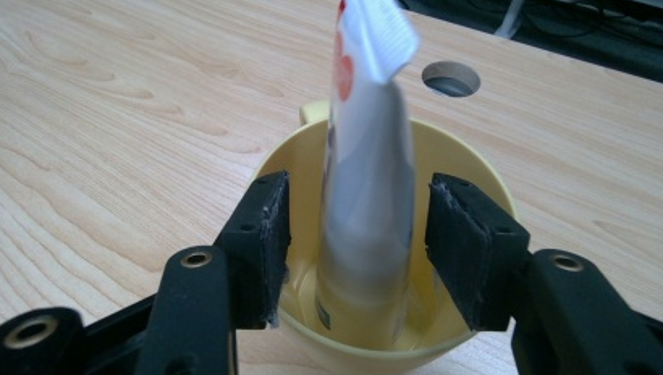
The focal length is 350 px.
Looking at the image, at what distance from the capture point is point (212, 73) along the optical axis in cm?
31.2

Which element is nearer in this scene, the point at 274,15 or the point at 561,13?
the point at 274,15

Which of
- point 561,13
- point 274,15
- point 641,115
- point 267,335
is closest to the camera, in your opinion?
point 267,335

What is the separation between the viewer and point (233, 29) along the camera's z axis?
1.154 feet

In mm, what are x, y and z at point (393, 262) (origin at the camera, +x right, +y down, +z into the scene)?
(18, 22, 101)

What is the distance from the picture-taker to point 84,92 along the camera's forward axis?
30.0 centimetres

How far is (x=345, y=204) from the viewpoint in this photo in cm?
9.5

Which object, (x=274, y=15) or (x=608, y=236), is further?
(x=274, y=15)

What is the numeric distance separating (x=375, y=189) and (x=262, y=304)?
35 mm

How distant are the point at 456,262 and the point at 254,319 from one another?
49 mm

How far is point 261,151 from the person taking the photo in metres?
0.257

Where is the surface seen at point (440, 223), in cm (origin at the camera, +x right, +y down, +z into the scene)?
(2.9, 1.0, 9.3)

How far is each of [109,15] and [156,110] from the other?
179 millimetres

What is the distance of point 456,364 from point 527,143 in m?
0.169

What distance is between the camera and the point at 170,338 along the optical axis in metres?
0.050

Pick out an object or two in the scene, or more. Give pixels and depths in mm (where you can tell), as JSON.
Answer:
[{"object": "yellow mug", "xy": [466, 172]}, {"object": "tube", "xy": [369, 196], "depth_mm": 80}]

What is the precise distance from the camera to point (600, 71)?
304mm

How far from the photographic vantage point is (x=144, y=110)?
0.285 meters
